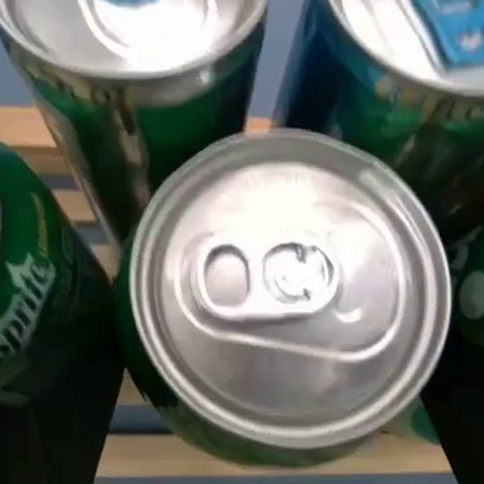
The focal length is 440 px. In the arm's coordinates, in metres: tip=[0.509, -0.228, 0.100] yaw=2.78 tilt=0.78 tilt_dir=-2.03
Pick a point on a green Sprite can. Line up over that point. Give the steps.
Green Sprite can: pixel (285, 289)
Going straight down, the gripper lands at: (270, 319)
Error right in the picture ≈ -0.006 m, ignoring height (the point only appears right of the landing spot because of the viewpoint)
Error up in the picture ≈ -0.007 m, ignoring height (the point only appears above the landing spot because of the viewpoint)
Picture right, in the arm's axes = (cos(yaw), sin(yaw)) = (cos(2.78), sin(2.78)) = (-0.935, 0.354)
Picture up, in the arm's axes = (-sin(yaw), cos(yaw)) = (-0.354, -0.935)
Move = error right · picture right + error up · picture up = -0.006 · (-0.935, 0.354) + (-0.007) · (-0.354, -0.935) = (0.008, 0.004) m
New position = tip + move = (0.509, -0.228) + (0.008, 0.004) = (0.517, -0.224) m
Distance to move = √(0.008² + 0.004²) = 0.009 m
Lined up before moving (within 0.02 m)? 0.009 < 0.02, so yes
